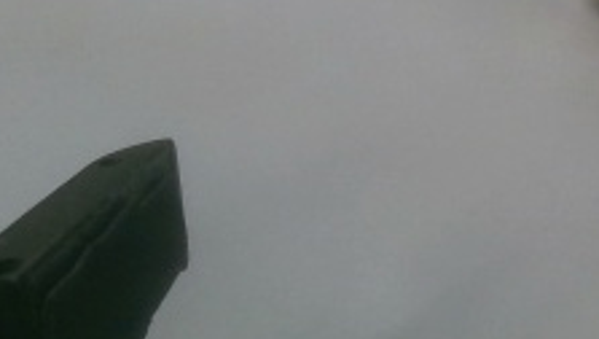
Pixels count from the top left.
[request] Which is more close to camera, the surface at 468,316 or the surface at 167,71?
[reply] surface at 468,316
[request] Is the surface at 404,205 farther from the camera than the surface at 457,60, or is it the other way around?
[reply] surface at 457,60
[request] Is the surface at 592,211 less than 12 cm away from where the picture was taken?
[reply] No
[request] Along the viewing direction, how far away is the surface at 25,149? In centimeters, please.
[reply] 20.9
